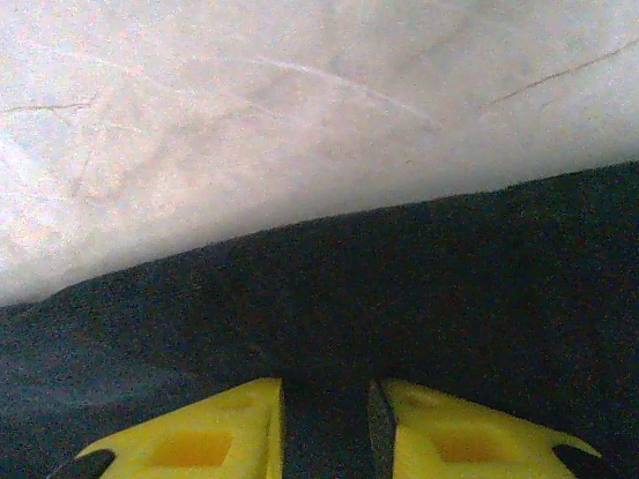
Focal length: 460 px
Prompt: is the spot at x=389, y=252 nearer to camera compared to the spot at x=36, y=394
Response: yes

Prompt: What's the camera depth reading for the spot at x=199, y=321 (centimeters)?
Response: 9.4

Prompt: is the camera less than 13 centimetres away from the spot at x=264, y=239
Response: yes

